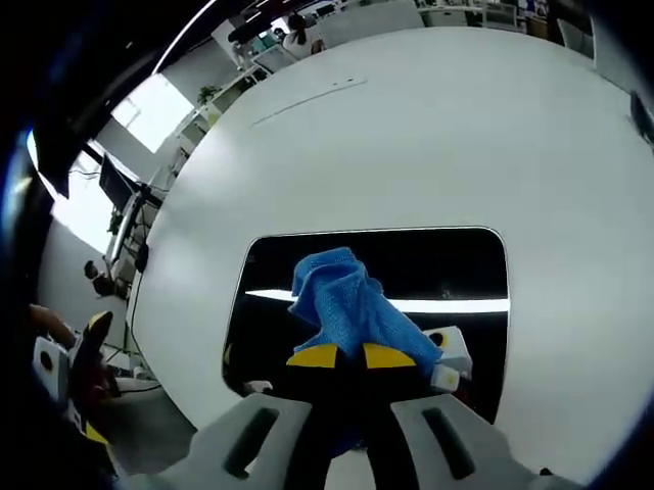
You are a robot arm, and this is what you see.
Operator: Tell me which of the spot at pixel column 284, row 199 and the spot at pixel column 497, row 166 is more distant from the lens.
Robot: The spot at pixel column 284, row 199
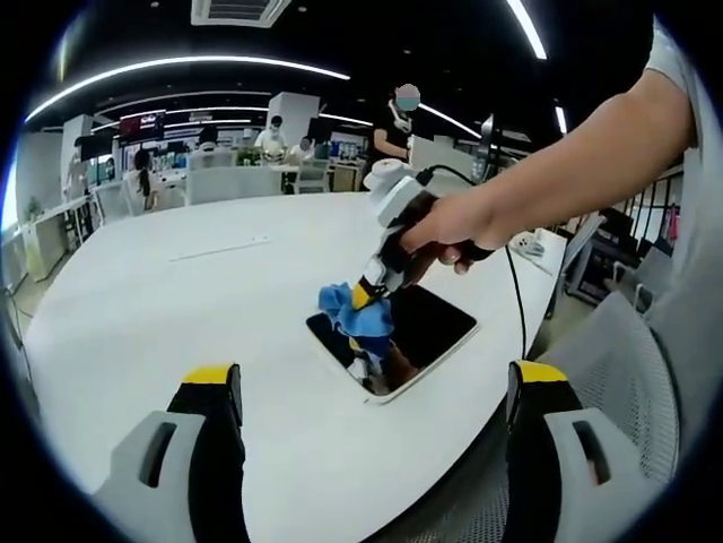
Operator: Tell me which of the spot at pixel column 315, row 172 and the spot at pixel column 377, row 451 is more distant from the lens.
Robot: The spot at pixel column 315, row 172
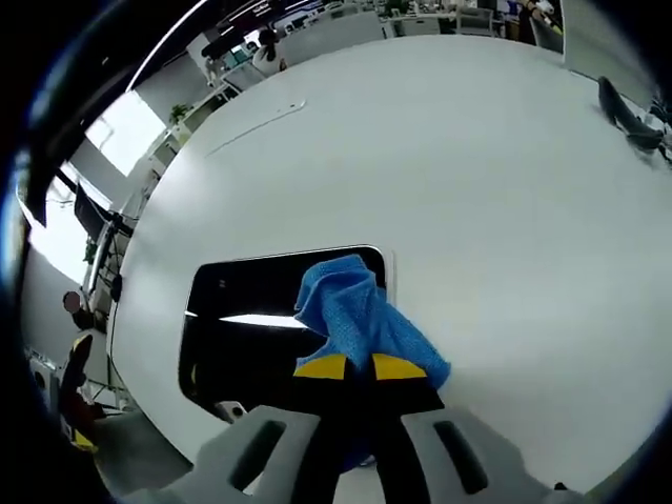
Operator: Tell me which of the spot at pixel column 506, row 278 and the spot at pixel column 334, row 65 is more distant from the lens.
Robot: The spot at pixel column 334, row 65
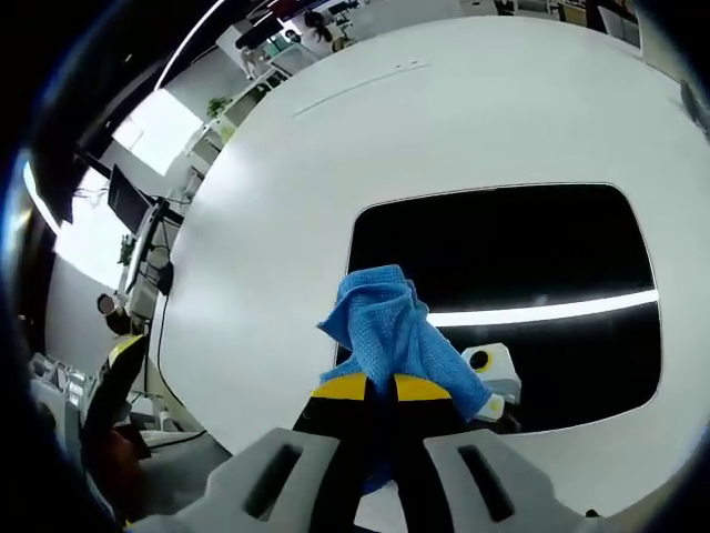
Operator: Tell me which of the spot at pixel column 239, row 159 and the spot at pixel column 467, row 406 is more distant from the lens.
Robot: The spot at pixel column 239, row 159
